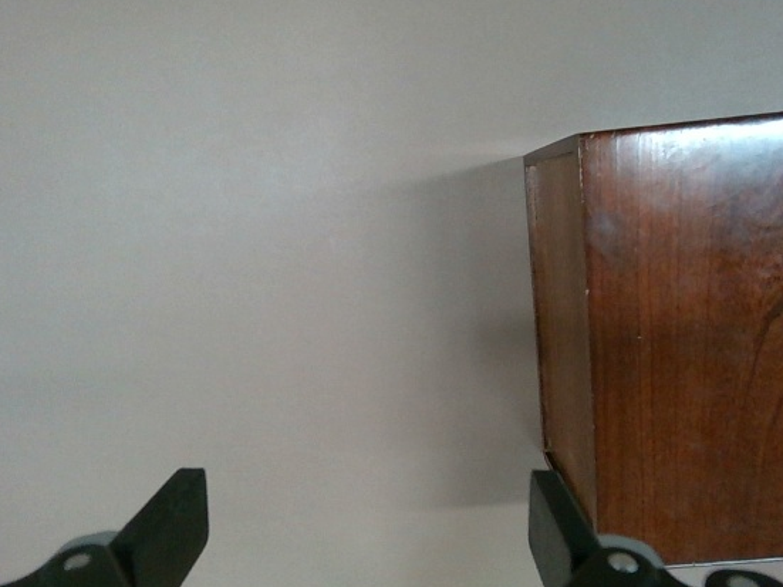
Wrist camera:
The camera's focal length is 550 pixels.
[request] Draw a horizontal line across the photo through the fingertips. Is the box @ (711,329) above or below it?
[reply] Above.
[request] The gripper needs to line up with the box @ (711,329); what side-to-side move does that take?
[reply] 23.8cm to the right.
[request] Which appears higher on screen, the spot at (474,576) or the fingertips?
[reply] The fingertips.
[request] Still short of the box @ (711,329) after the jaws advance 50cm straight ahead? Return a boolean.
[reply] False
